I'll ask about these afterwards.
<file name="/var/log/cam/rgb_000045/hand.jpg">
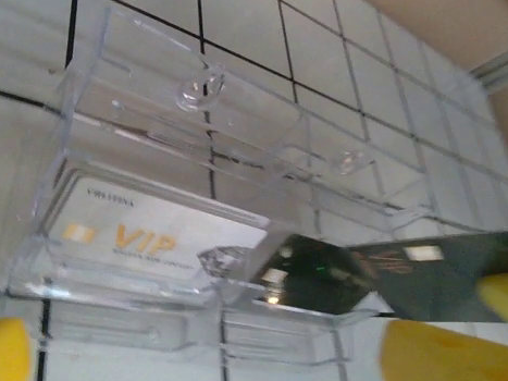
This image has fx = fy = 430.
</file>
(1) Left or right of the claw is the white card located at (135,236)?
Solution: Left
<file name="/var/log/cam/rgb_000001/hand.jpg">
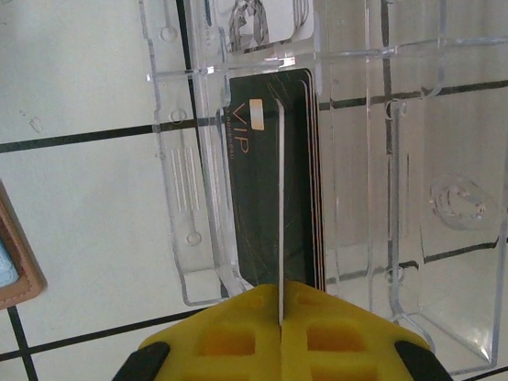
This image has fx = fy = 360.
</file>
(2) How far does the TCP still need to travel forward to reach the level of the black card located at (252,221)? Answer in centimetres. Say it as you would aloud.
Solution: Five centimetres
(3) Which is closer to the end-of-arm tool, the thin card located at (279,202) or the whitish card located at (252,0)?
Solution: The thin card
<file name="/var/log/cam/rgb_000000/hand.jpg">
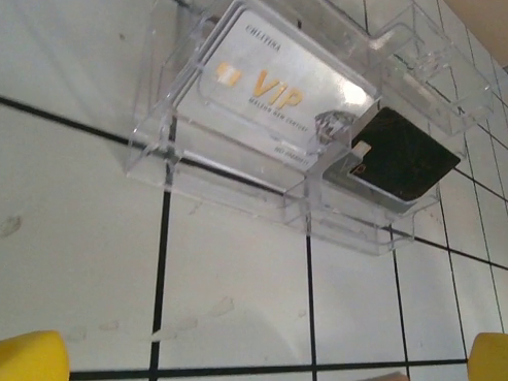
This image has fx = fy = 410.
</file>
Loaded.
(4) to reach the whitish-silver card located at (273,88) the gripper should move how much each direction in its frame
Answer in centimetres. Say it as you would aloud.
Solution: Right zero centimetres, up four centimetres, forward twelve centimetres
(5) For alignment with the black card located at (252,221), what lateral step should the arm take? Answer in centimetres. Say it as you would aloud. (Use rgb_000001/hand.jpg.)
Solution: Left one centimetre
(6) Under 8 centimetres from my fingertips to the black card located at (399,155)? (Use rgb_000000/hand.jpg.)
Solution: No
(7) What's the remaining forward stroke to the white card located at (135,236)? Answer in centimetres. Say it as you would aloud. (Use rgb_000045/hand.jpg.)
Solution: Eight centimetres
